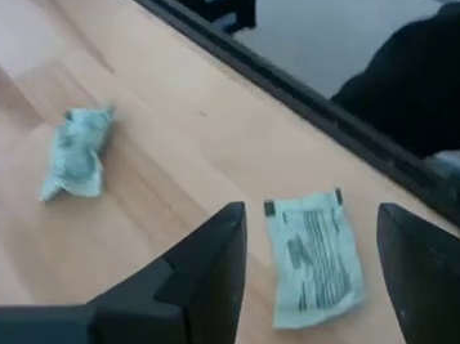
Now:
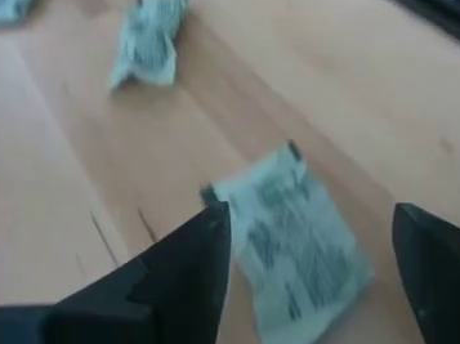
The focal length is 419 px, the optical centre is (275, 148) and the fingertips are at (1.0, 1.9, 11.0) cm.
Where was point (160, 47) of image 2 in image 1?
[87, 161]
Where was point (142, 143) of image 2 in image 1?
[72, 251]
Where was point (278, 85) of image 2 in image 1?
[191, 190]
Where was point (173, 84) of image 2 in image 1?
[99, 194]
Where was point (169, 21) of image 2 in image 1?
[95, 137]
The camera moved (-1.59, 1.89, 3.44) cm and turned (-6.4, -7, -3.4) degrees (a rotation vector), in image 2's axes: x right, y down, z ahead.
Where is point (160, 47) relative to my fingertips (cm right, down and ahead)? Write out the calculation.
Same point in image 1: (87, 161)
Lens distortion: small
Without the rotation = (87, 161) rotated by (6.4, 7, 3.4) degrees = (146, 105)
Parallax in y = 105 - 47 = 58 px
Pixels from centre = 105 - 148 = -43 px
Depth = (focal length * move down - pixels from centre * move ahead) / parallax = (419 * 1.89 - (-43) * 3.44) / 58 = (791.91 - (-147.92)) / 58 = 939.83 / 58 = 16.2 cm
Right of the camera = (x - centre x) * depth / focal length = (160 - 275) * 16.2 / 419 = -4.4 cm
Down from the camera = (y - centre y) * depth / focal length = (47 - 148) * 16.2 / 419 = -3.9 cm
From the fingertips = (right, down, depth) - fingertips = (-4.4, -3.9, 16.2) - (1.0, 1.9, 11.0) = (-5.4, -5.8, 5.2) cm
Between the fingers? no
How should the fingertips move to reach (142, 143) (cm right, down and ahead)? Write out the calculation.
Same point in image 1: (72, 251)
Lens distortion: small
Without the rotation = (72, 251) rotated by (6.4, 7, 3.4) degrees = (131, 189)
Parallax in y = 189 - 143 = 46 px
Pixels from centre = 189 - 148 = 41 px
Depth = (focal length * move down - pixels from centre * move ahead) / parallax = (419 * 1.89 - 41 * 3.44) / 46 = (791.91 - 141.04) / 46 = 650.87 / 46 = 14.1 cm
Right of the camera = (x - centre x) * depth / focal length = (142 - 275) * 14.1 / 419 = -4.5 cm
Down from the camera = (y - centre y) * depth / focal length = (143 - 148) * 14.1 / 419 = -0.2 cm
From the fingertips = (right, down, depth) - fingertips = (-4.5, -0.2, 14.1) - (1.0, 1.9, 11.0) = (-5.5, -2.1, 3.1) cm
Between the fingers? no
